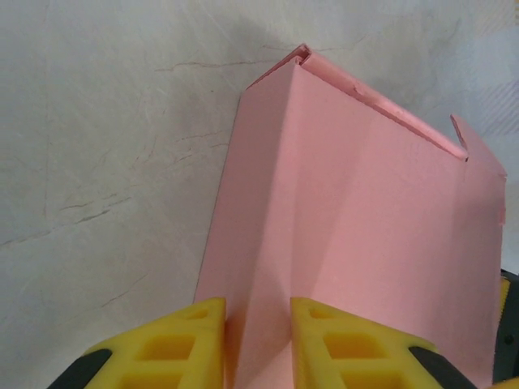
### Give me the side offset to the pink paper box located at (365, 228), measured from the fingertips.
0.040 meters to the right to line up with the pink paper box located at (365, 228).

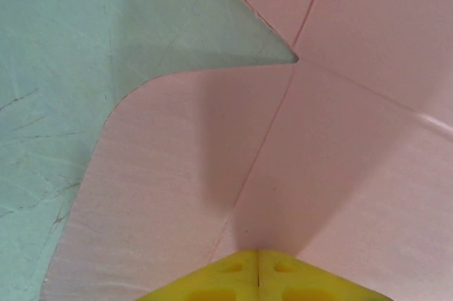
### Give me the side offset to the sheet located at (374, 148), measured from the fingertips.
0.031 meters to the right to line up with the sheet located at (374, 148).

